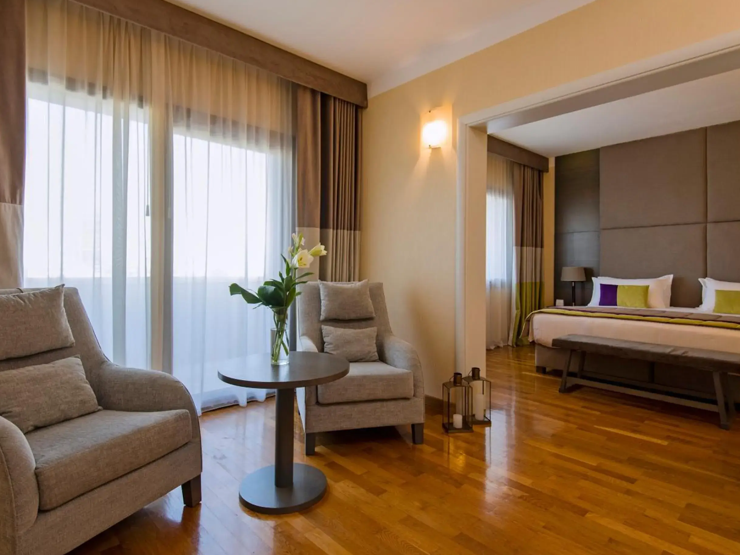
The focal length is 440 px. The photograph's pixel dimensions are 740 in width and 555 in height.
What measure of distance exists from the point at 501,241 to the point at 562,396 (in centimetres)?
268

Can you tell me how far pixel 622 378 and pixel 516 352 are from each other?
1760 millimetres

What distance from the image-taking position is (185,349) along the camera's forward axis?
3.15m

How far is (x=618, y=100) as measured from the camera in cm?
428

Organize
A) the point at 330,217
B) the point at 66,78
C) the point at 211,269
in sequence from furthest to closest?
1. the point at 330,217
2. the point at 211,269
3. the point at 66,78

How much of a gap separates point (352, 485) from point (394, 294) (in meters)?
1.84

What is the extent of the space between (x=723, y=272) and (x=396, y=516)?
4.85m

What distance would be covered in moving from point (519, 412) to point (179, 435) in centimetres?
250

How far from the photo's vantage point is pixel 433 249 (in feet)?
11.5

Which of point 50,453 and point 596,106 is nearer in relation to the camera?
point 50,453

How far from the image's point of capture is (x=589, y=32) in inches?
101

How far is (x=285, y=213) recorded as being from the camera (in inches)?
147

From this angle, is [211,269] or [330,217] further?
[330,217]

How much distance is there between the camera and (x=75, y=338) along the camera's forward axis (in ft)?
7.02

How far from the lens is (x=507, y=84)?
9.72 ft

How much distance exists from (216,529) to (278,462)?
0.39 meters

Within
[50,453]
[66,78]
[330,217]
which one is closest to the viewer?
[50,453]

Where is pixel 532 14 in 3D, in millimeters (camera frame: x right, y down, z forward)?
(1039, -1687, 2812)

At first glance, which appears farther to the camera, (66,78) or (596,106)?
(596,106)

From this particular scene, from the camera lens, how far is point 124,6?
8.66 feet

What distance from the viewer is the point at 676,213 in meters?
5.19

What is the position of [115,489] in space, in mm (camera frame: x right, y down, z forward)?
(-947, 789, 1629)

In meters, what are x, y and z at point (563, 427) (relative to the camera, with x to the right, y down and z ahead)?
(1.35, 1.04, 3.09)
